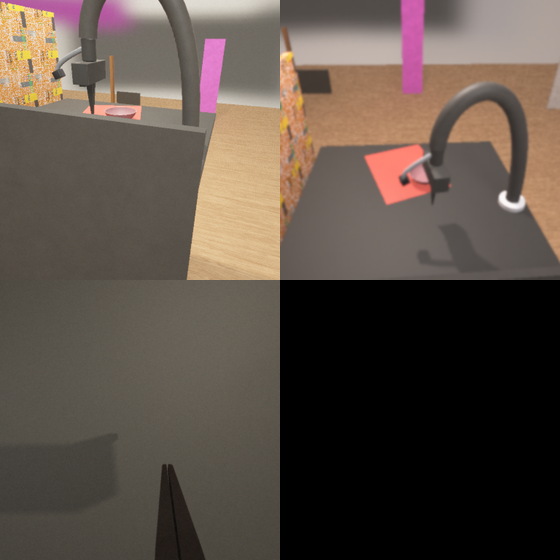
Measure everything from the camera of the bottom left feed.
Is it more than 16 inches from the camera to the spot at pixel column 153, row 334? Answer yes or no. no
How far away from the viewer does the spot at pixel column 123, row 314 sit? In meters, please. 0.171 meters
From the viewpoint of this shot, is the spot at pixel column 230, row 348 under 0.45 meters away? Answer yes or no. yes
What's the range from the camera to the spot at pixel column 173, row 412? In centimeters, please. 20.1 centimeters
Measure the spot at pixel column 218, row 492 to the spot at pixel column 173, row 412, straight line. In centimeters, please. 9.3 centimeters
